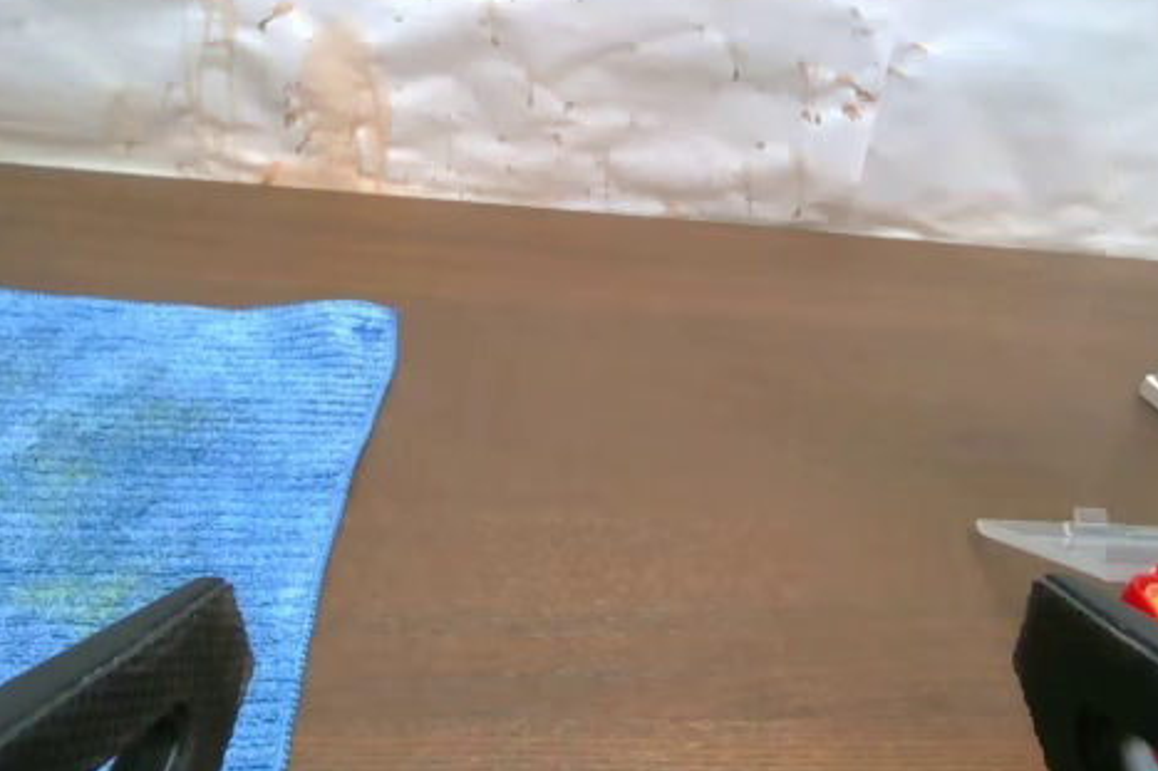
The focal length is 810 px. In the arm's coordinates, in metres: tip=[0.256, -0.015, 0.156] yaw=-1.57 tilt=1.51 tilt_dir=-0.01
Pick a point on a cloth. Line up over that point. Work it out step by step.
Cloth: pixel (63, 506)
Going straight down, the gripper lands: below the picture
Error right in the picture ≈ -0.200 m
Error up in the picture ≈ 0.151 m
Picture right, in the arm's axes = (cos(yaw), sin(yaw)) = (cos(-1.57), sin(-1.57)) = (0.001, -1.000)
Picture up, in the arm's axes = (-sin(yaw), cos(yaw)) = (1.000, 0.001)
Move = error right × picture right + error up × picture up = -0.200 × (0.001, -1.000) + 0.151 × (1.000, 0.001) = (0.151, 0.200) m
Target = tip + move = (0.256, -0.015) + (0.151, 0.200) = (0.407, 0.185) m
Distance to move = √(0.151² + 0.200²) = 0.251 m
Lined up already (within 0.02 m)? 0.251 ≥ 0.02, so no
